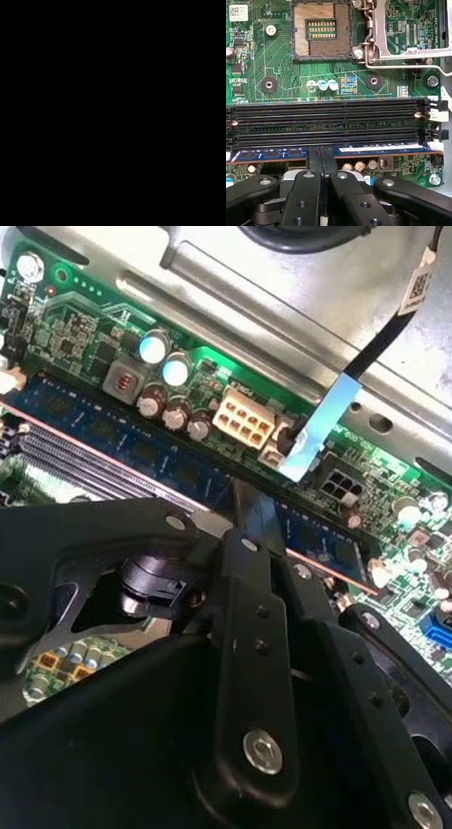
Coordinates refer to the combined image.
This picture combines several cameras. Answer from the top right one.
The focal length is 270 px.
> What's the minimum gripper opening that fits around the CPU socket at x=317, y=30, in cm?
4.1
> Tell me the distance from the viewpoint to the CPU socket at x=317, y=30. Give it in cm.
19.1
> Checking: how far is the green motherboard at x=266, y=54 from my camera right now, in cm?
19.1
